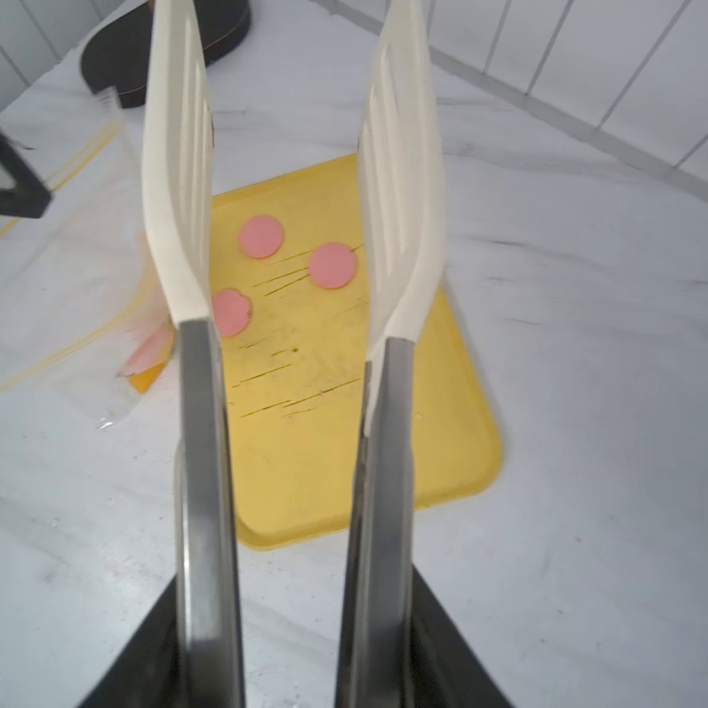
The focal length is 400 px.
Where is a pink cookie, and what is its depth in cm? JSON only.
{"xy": [334, 259], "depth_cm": 37.3}
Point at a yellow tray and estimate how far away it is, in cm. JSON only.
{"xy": [294, 359], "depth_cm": 35.0}
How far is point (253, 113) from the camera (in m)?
0.44
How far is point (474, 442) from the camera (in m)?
0.31
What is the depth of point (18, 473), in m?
0.35
